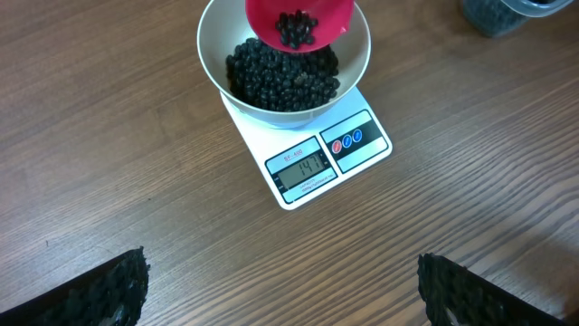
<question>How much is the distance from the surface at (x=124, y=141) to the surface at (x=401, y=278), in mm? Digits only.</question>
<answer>357</answer>
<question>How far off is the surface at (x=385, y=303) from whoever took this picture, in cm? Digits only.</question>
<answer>31.5</answer>
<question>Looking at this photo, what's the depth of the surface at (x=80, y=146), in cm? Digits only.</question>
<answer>34.5</answer>
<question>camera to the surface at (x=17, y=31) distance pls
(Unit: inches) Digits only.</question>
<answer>15.1</answer>
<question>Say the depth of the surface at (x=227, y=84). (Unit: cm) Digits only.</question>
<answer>32.2</answer>
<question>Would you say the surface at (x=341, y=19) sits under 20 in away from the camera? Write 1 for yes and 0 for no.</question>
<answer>1</answer>
